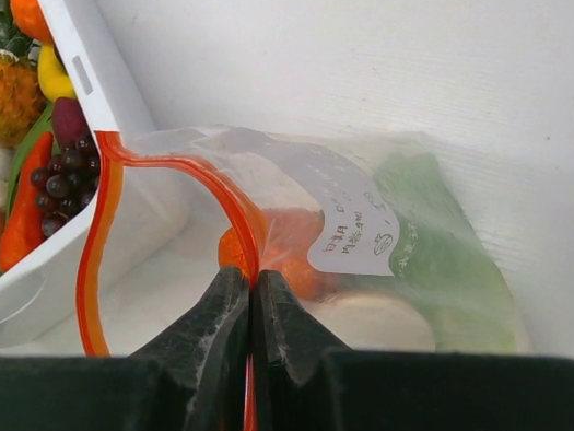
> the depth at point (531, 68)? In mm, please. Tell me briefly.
The estimated depth of point (531, 68) from the camera is 367 millimetres.
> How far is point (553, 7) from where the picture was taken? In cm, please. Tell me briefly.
From the lens, point (553, 7) is about 36.9 centimetres away.
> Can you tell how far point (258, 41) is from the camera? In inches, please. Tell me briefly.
The range from the camera to point (258, 41) is 18.2 inches.
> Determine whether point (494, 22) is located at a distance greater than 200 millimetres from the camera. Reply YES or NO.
YES
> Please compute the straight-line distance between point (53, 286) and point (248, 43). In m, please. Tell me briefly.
As the crow flies, point (53, 286) to point (248, 43) is 0.289 metres.
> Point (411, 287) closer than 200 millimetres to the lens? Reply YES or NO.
NO
